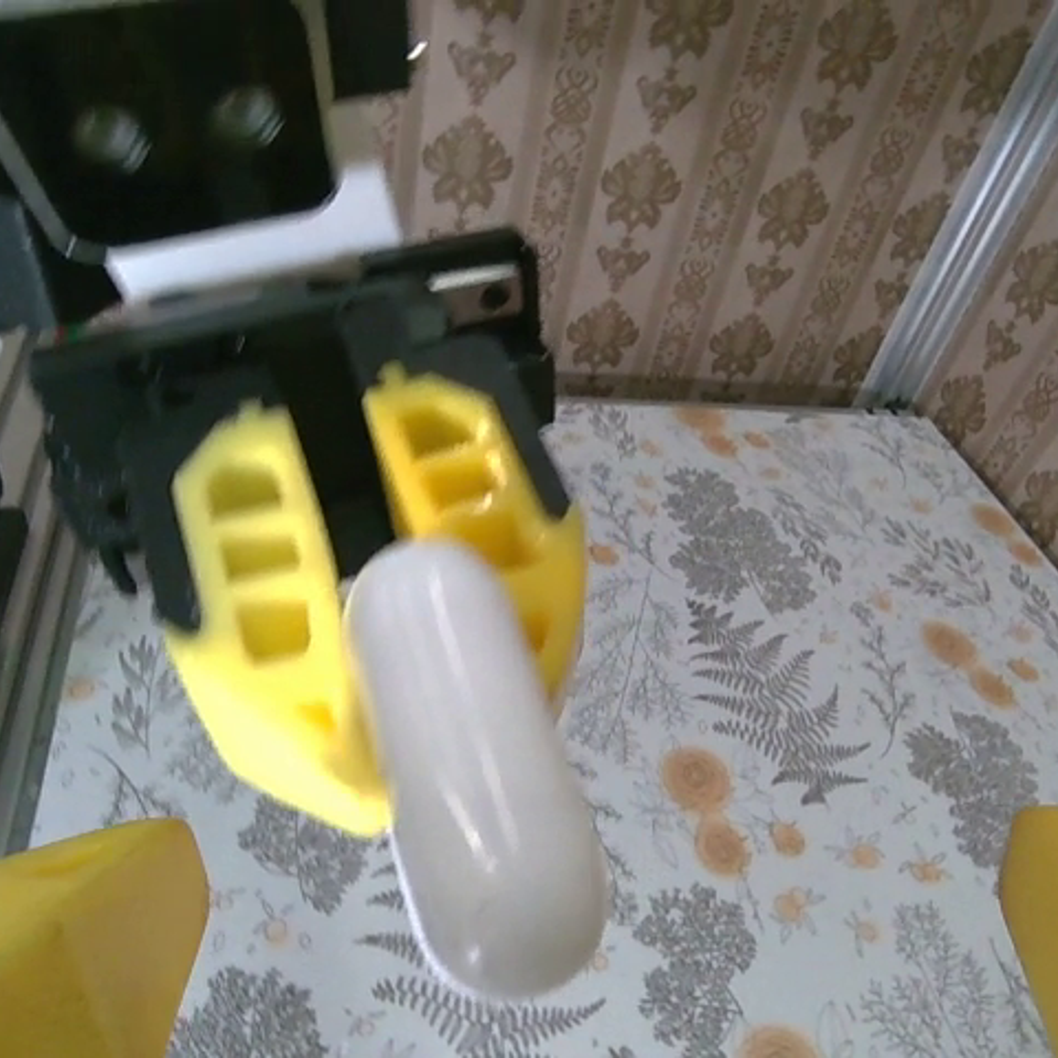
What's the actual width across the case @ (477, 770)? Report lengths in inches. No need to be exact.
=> My estimate is 1 in.
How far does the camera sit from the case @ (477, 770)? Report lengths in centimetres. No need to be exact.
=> The depth is 10 cm.
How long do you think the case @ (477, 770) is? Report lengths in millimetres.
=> It's about 60 mm long.
